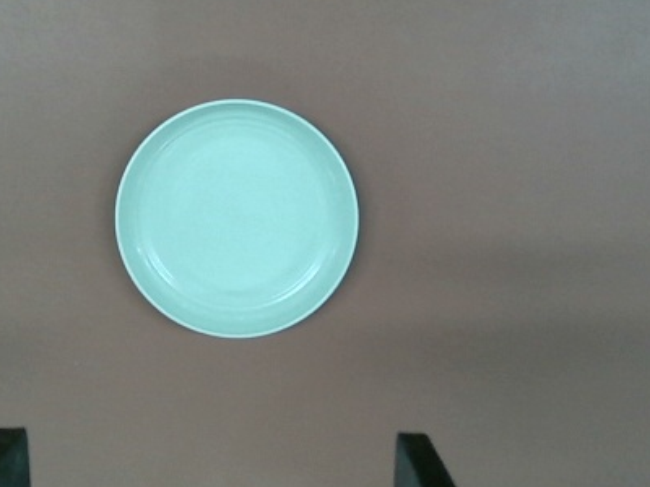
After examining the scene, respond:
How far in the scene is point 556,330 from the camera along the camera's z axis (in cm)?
58.1

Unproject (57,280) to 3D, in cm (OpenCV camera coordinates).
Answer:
(-23.2, 3.2, 52.6)

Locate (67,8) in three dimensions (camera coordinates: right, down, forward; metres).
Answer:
(-0.207, -0.189, 0.479)

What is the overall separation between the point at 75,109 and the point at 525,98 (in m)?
0.372

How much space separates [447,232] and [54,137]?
0.342 m

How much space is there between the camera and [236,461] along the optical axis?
0.580 meters

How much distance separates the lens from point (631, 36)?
0.532m

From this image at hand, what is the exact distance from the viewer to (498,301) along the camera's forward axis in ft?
1.868

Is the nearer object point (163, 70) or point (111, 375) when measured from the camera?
point (163, 70)

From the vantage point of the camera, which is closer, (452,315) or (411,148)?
(411,148)

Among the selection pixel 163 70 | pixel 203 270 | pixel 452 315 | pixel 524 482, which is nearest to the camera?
pixel 163 70

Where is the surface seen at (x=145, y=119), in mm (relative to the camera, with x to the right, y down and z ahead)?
(-148, -103, 504)

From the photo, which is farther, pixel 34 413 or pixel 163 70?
pixel 34 413

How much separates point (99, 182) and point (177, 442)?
0.246m

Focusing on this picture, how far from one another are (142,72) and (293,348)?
26.9 cm

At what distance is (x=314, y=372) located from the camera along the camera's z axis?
0.567 meters

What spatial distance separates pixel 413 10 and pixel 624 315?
0.325 metres

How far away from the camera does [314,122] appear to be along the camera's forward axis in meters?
0.519

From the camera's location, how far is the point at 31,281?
524mm

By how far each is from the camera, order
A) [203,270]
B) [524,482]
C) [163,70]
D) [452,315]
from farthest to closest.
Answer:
[524,482] > [452,315] > [203,270] > [163,70]

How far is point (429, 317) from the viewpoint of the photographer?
566mm

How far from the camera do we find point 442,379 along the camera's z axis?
1.904 ft

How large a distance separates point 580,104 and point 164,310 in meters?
0.387
